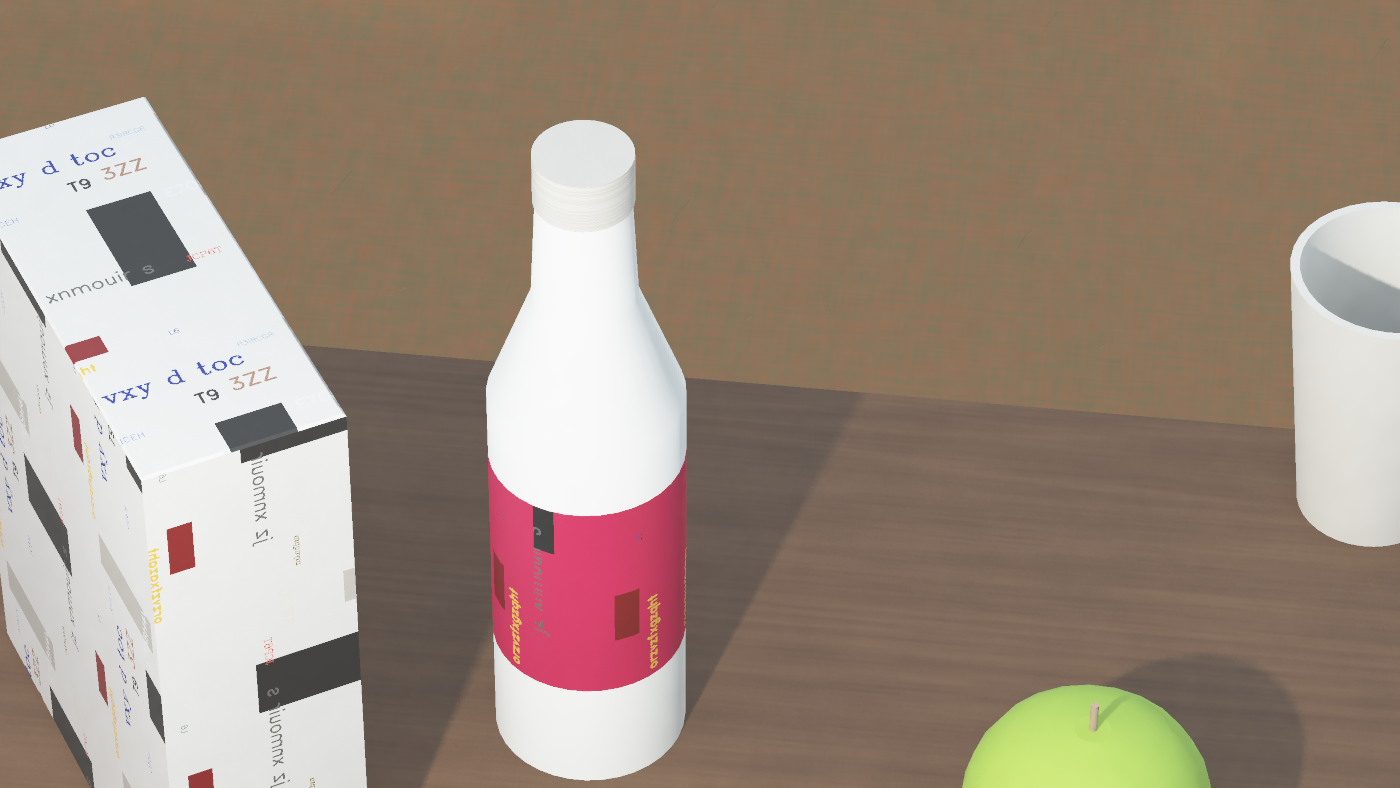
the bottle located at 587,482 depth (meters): 1.6
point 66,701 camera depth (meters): 1.7
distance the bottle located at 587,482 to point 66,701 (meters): 0.2
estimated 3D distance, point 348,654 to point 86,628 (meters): 0.1
